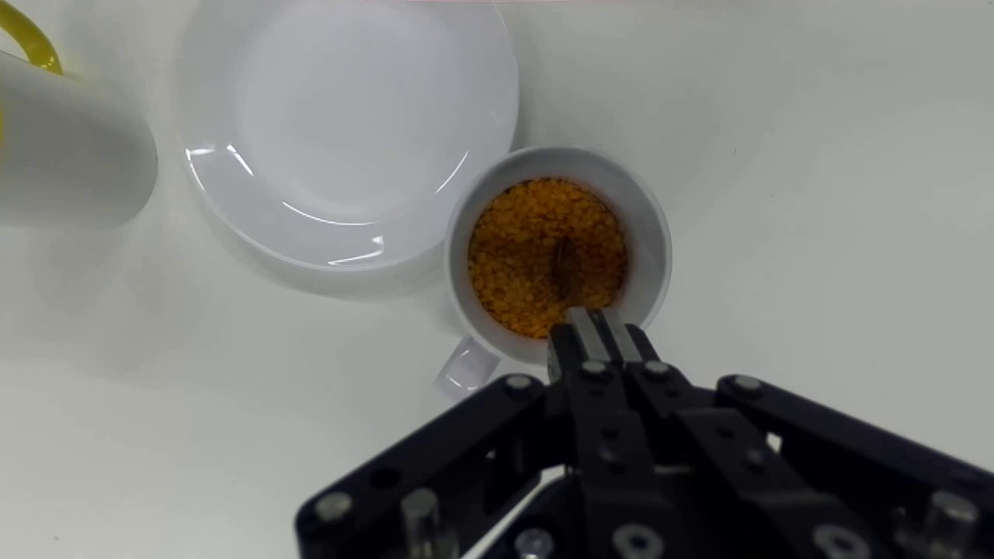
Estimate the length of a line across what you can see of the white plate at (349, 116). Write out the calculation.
Physical span ≈ 18.4 cm
Opposite edges: (182, 137), (512, 137)
Apparent span = 512 - 182 = 330 px
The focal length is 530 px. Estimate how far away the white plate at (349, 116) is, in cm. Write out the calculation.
Distance from the camera = focal length * physical span / apparent span = 530 * 18.4 / 330 = 29.6 cm
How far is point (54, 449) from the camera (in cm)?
31.7
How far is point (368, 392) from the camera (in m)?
0.309
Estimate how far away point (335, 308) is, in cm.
30.8
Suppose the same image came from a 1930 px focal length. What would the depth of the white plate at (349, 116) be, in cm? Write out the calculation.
Distance from the camera = focal length * physical span / apparent span = 1930 * 18.4 / 330 = 107.6 cm
